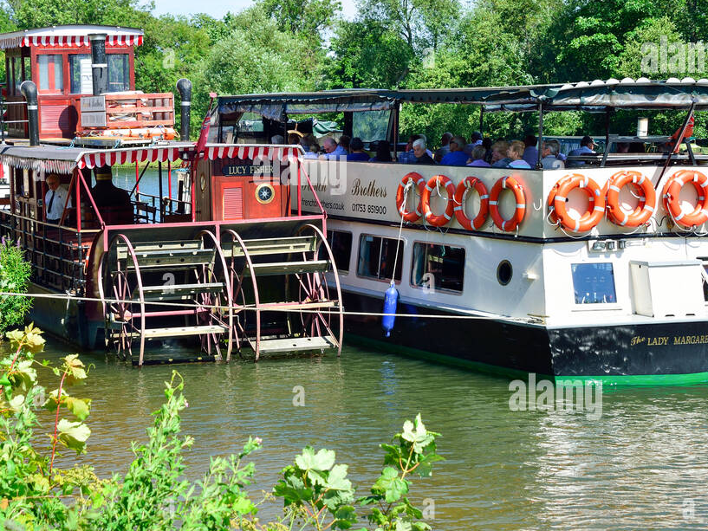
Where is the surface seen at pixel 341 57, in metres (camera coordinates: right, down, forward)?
(-0.84, -13.53, 69.08)

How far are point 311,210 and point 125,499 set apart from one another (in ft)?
55.7

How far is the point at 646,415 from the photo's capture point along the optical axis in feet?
52.3

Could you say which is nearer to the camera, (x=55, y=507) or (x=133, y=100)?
(x=55, y=507)

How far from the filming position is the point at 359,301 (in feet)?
70.5

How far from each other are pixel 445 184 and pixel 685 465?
671 cm

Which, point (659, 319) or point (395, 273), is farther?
point (395, 273)

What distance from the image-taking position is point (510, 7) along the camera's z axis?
202ft

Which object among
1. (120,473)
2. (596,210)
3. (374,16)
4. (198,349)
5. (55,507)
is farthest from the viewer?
(374,16)

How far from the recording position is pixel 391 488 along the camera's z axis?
5.87 m

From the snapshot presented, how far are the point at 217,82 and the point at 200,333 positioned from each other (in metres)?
49.1

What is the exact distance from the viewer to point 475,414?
1611 centimetres

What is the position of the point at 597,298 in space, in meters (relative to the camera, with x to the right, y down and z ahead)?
(3.77, 0.50, 16.87)

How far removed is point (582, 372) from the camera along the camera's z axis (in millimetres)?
16708

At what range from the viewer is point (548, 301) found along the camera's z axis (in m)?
16.7

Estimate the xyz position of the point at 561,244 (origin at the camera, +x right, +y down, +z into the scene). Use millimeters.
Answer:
(3188, -327, 16688)

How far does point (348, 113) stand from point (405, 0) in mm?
44472

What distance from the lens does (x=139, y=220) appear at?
24.5 meters

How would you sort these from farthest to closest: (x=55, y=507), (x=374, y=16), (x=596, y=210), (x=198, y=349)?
(x=374, y=16) → (x=198, y=349) → (x=596, y=210) → (x=55, y=507)

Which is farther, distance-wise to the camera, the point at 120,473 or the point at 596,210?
the point at 596,210

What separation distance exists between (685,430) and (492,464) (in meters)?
3.15

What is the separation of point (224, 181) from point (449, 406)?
6.42m

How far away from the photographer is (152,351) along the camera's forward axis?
19.9 meters
